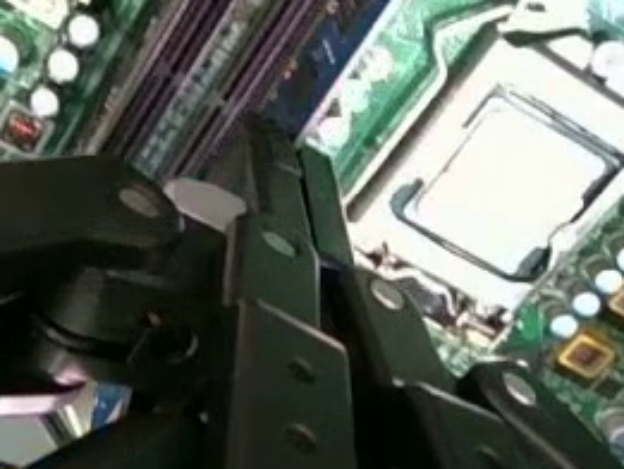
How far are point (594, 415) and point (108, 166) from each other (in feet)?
0.57

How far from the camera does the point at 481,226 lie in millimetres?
216

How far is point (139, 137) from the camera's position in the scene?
201mm

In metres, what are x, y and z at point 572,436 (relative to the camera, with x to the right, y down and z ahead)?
(0.033, 0.026, 0.124)

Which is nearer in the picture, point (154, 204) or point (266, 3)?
point (154, 204)

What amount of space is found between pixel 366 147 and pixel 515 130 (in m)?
0.03

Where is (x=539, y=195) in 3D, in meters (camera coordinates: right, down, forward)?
(0.049, -0.009, 0.213)

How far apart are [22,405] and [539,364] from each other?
0.16 metres

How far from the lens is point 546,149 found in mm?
208

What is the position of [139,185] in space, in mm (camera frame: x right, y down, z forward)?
(-22, -6, 122)

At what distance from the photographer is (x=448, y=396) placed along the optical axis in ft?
0.37

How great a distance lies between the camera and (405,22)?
0.20m

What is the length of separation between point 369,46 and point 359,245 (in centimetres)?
5.3

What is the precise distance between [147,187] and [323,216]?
0.04 metres

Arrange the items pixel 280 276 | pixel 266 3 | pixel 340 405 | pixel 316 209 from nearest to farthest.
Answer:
pixel 340 405 < pixel 280 276 < pixel 316 209 < pixel 266 3

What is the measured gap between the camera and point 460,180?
0.690 feet

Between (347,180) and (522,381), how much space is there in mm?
91

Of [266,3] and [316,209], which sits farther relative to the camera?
[266,3]

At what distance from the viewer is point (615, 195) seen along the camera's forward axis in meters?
0.21

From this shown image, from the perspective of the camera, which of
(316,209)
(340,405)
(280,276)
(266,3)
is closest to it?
(340,405)

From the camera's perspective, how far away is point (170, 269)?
4.64 inches

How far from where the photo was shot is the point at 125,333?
0.11 meters

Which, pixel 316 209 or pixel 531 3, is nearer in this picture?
pixel 316 209
